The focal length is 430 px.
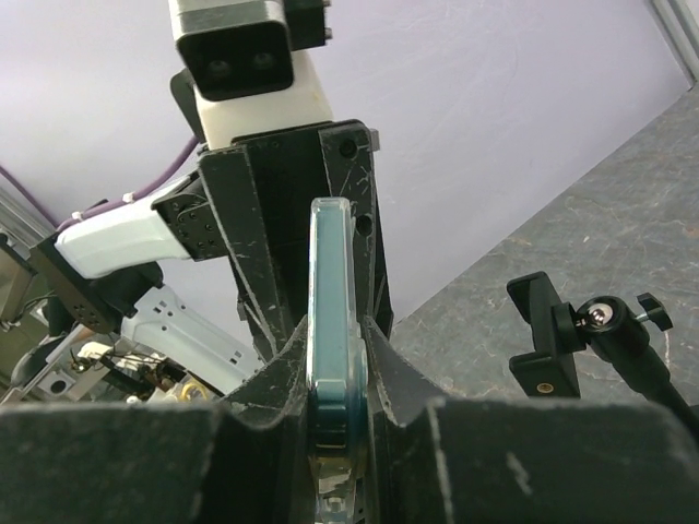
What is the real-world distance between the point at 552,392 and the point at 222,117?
20.7 cm

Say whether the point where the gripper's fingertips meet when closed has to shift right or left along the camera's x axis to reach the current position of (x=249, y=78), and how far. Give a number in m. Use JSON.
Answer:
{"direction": "left", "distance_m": 0.039}

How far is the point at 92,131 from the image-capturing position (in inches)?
27.37

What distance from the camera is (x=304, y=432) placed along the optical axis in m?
0.075

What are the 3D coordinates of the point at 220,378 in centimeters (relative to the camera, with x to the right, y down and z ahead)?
(-15.0, 13.6, 50.1)

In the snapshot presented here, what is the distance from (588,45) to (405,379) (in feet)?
2.622

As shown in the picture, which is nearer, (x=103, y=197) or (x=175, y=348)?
(x=175, y=348)

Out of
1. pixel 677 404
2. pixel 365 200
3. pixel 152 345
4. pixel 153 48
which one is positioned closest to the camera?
pixel 365 200

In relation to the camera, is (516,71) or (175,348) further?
(516,71)

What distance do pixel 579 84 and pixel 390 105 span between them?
12.47 inches

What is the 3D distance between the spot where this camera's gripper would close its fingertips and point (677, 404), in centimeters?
21.7

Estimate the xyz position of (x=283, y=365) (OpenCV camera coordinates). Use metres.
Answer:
(-0.015, 0.023, 0.097)

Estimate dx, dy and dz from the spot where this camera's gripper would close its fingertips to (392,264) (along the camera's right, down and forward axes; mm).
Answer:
(87, -17, 659)

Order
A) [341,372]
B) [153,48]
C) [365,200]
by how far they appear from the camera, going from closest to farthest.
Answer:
[341,372]
[365,200]
[153,48]

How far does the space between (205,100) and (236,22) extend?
4.6cm

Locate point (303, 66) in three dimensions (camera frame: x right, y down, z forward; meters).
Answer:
(-0.019, -0.086, 0.185)

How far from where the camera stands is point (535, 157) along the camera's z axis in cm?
74.5

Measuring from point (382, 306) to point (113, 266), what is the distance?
320 mm

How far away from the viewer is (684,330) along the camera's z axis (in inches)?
14.68

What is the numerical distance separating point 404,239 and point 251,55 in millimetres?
641

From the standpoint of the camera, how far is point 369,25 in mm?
668

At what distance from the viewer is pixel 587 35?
0.679 meters

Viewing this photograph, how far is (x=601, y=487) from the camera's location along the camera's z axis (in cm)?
3.0

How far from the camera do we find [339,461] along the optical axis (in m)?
0.090

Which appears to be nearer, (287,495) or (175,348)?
(287,495)

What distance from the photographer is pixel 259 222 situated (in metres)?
0.178

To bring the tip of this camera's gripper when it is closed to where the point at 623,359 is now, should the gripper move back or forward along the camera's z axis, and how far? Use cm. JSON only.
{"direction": "forward", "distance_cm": 7.4}
